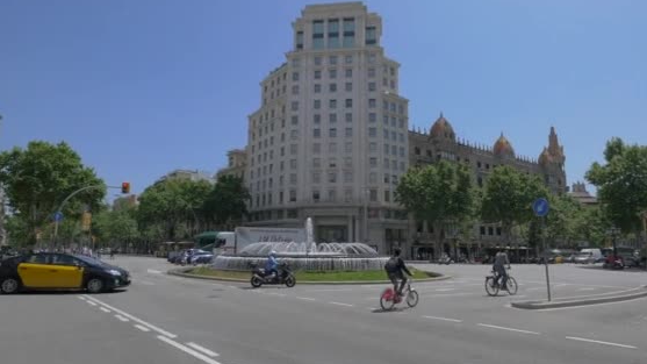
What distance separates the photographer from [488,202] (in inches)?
2689

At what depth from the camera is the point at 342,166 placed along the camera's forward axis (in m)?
72.0

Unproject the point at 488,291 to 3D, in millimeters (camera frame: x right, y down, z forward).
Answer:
(6415, 4244, 18113)

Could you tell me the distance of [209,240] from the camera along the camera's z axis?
177ft

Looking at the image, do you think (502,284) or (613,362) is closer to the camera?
(613,362)

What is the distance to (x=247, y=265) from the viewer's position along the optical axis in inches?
1023

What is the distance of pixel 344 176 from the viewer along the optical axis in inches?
2831

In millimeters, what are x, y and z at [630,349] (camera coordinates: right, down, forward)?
(5108, 2785, 7702)

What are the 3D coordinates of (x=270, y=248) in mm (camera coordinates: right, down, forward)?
(-3410, 4234, 30122)

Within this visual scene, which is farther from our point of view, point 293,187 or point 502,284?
point 293,187

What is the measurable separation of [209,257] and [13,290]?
27.7 m

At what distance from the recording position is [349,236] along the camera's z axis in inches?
2689

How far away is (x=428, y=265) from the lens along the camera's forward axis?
4631 cm

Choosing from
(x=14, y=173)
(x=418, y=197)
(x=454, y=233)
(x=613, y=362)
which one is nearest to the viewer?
(x=613, y=362)

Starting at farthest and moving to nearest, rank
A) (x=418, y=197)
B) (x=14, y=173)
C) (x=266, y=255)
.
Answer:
(x=418, y=197) > (x=14, y=173) > (x=266, y=255)

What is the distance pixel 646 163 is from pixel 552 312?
1861 inches

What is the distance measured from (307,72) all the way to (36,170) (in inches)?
1658

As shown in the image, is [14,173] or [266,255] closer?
[266,255]

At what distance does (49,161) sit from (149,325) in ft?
141

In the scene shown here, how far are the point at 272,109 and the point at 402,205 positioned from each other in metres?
27.5

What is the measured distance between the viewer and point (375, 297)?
55.2 feet

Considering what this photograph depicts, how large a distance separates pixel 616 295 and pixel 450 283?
345 inches

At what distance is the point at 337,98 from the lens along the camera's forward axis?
2919 inches
